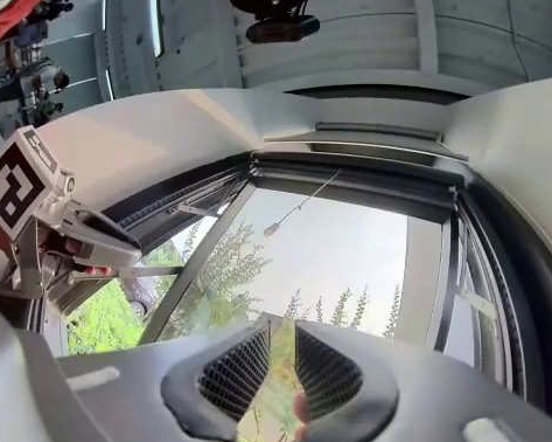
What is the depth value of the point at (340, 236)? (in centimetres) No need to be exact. 45
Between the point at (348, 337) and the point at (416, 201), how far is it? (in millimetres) 477
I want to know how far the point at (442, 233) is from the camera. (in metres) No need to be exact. 0.35
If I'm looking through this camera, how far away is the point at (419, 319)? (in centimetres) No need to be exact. 27
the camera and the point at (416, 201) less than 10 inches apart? Nope
